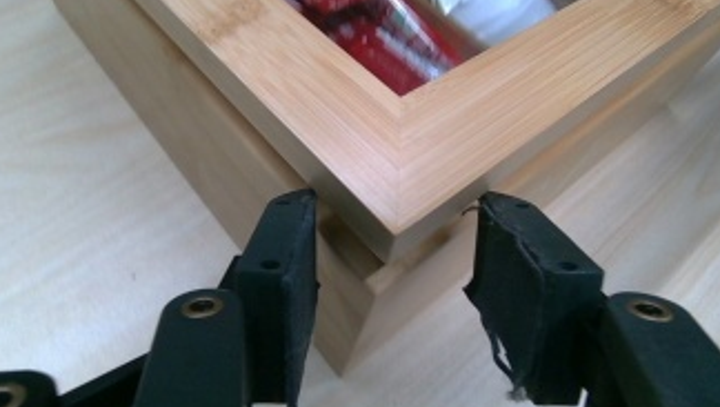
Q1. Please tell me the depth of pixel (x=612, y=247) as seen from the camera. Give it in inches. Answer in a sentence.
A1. Pixel (x=612, y=247) appears at a camera distance of 8.0 inches.

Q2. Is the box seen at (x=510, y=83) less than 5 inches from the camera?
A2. Yes.

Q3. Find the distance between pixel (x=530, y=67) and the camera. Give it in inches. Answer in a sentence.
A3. Along the camera's viewing axis, pixel (x=530, y=67) is 4.1 inches out.

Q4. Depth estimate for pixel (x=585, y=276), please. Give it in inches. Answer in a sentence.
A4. From the viewpoint of this photo, pixel (x=585, y=276) is 2.8 inches away.

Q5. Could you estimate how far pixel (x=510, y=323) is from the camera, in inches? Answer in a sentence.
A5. Seen from the camera, pixel (x=510, y=323) lies at a depth of 3.2 inches.

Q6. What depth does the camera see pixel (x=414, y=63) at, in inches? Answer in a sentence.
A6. The scene depth at pixel (x=414, y=63) is 5.4 inches.

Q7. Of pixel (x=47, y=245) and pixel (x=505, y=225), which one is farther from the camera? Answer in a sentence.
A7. As for pixel (x=505, y=225) and pixel (x=47, y=245), the farther away is pixel (x=47, y=245).

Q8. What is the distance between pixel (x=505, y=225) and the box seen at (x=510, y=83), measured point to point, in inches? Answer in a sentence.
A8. The distance from pixel (x=505, y=225) to the box seen at (x=510, y=83) is 1.3 inches.

